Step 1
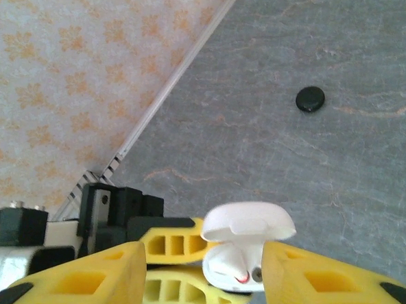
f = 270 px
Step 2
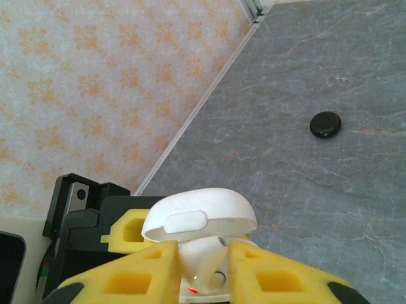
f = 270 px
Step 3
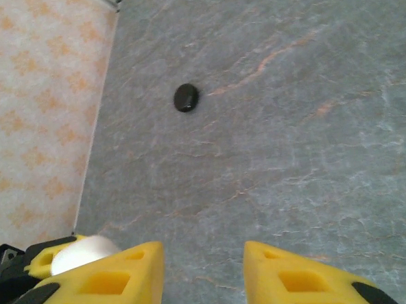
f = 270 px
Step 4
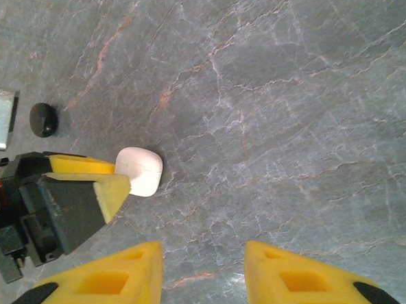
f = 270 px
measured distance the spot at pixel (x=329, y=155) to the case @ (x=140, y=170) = 6.4 inches.
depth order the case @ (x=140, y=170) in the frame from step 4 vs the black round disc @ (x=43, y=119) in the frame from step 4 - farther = The black round disc.
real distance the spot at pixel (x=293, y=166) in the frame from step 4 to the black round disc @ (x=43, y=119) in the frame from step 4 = 13.2 inches.
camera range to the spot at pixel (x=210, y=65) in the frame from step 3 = 17.6 inches.
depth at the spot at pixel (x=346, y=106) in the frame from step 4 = 6.7 inches.
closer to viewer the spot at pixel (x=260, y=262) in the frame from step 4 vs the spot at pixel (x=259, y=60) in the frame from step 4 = The spot at pixel (x=260, y=262) in the frame from step 4.
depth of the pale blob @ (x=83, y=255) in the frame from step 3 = 7.2 inches.
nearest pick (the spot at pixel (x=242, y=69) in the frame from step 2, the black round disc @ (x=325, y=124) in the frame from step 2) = The black round disc @ (x=325, y=124) in the frame from step 2.
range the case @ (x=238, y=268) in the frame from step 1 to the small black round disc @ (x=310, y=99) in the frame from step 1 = 16.4 inches.
